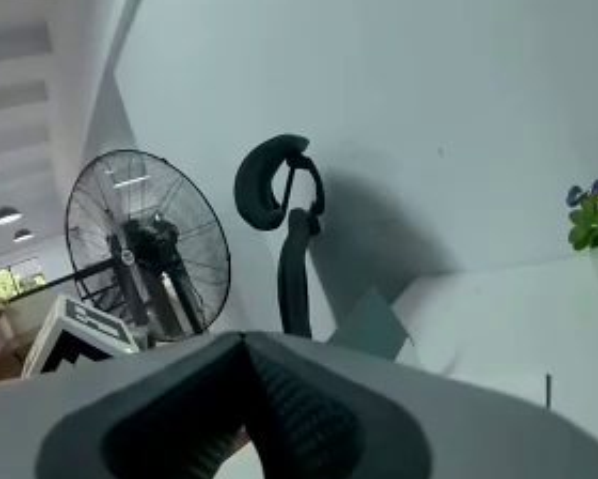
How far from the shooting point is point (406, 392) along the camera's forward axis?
8.3 cm

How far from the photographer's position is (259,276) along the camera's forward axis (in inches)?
48.69

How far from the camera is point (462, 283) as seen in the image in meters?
0.617

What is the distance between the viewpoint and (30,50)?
222.0 centimetres

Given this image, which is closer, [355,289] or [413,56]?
[413,56]

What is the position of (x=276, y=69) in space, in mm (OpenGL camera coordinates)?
(-50, 434, -750)

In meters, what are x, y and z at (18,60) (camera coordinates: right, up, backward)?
(-2.951, 1.743, -2.255)

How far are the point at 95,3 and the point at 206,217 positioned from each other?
4.873ft

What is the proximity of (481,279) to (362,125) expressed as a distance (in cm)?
39.1

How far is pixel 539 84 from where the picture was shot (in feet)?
1.365

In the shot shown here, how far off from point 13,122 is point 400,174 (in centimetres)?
503.5

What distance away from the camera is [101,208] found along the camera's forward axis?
42.44 inches

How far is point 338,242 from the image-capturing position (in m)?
0.867

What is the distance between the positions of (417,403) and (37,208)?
732.9cm

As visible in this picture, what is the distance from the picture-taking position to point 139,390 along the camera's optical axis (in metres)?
0.075

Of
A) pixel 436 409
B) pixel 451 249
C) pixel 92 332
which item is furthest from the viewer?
pixel 451 249

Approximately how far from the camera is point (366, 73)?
602mm

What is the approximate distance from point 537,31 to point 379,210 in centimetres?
46.9

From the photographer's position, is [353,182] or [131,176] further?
[131,176]

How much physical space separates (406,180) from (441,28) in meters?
0.302

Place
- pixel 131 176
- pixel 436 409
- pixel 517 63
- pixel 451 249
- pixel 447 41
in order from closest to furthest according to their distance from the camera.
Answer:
pixel 436 409
pixel 517 63
pixel 447 41
pixel 451 249
pixel 131 176

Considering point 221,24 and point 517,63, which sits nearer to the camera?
point 517,63

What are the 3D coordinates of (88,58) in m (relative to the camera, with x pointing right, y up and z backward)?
(-1.402, 1.158, -1.630)
